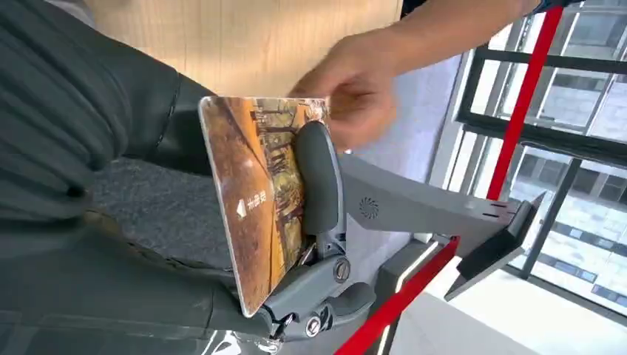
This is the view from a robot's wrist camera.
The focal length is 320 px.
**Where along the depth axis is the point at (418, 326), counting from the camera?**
257.4 cm.

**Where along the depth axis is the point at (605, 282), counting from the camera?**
259.5 cm.

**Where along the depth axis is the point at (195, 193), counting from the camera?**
125.3 cm.

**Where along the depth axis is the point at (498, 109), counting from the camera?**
310.6 cm.

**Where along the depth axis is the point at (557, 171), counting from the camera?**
260.5 cm.

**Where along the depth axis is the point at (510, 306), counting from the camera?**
240.2 cm.

